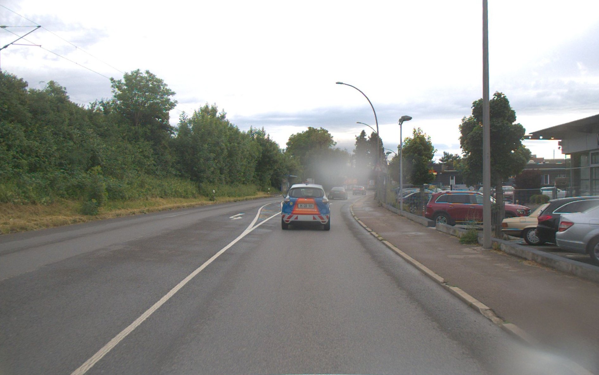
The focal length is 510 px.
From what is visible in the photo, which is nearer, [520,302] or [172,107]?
[520,302]

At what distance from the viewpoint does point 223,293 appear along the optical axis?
280 inches

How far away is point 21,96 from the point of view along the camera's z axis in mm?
22439

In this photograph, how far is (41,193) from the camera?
20086 mm

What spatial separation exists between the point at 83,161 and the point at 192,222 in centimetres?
903

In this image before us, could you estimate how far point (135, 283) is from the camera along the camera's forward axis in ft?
25.0

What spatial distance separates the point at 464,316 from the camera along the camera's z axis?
606 centimetres

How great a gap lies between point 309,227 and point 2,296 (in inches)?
493

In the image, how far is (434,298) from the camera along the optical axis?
22.8 feet

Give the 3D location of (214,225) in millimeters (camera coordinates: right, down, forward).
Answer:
(-2992, 1286, 18119)

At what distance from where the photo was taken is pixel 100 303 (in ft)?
20.8

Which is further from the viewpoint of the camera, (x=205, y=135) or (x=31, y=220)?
(x=205, y=135)

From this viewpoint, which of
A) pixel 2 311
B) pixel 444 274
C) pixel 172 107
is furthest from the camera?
pixel 172 107

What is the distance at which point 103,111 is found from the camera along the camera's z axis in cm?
3302

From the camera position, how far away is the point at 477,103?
1869 cm

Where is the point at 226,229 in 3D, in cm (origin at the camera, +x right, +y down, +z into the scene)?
(-241, 132, 1701)

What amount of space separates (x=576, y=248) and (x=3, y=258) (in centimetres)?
1189

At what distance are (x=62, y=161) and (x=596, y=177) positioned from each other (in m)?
32.4

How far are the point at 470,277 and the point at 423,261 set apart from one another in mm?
1814

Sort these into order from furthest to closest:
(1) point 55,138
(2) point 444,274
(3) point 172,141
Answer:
1. (3) point 172,141
2. (1) point 55,138
3. (2) point 444,274

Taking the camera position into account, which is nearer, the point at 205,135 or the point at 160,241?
the point at 160,241

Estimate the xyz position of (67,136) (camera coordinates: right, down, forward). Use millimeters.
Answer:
(-11494, -2433, 25452)

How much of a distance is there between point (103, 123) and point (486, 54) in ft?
80.5
